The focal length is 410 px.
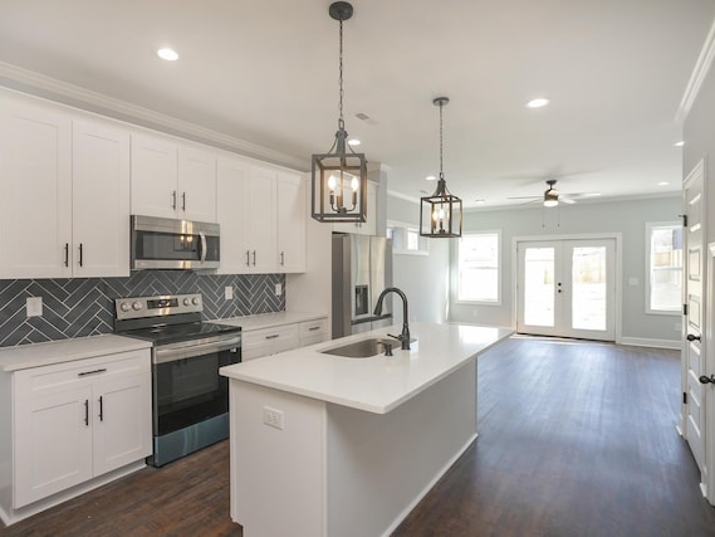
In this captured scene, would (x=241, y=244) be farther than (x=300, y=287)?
No

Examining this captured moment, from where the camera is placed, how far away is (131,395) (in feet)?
8.85

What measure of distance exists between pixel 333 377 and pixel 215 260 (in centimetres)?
200

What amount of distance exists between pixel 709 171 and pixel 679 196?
5581 millimetres

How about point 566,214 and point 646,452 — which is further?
point 566,214

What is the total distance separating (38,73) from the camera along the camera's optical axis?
2.67m

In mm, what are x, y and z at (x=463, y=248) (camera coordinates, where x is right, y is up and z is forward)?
(2362, 453, 9276)

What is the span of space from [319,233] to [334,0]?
2.58m

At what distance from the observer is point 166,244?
3108mm

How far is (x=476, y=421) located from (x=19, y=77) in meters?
4.27

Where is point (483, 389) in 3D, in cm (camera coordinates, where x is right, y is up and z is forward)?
(145, -139, 478)

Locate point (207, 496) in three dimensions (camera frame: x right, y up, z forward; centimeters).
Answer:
(-92, -140, 251)

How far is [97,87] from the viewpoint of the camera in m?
2.88

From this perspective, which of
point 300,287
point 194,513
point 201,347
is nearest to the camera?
point 194,513

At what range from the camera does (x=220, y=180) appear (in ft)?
11.8

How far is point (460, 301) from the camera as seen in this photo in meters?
9.24

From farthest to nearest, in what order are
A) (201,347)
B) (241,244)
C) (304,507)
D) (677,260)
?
(677,260) → (241,244) → (201,347) → (304,507)

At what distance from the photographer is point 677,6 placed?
208 centimetres

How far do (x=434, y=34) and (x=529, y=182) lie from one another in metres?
4.51

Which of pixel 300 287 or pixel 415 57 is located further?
pixel 300 287

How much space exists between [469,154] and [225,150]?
2.64 meters

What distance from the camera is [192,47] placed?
2.38 m

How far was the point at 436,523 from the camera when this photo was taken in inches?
90.4
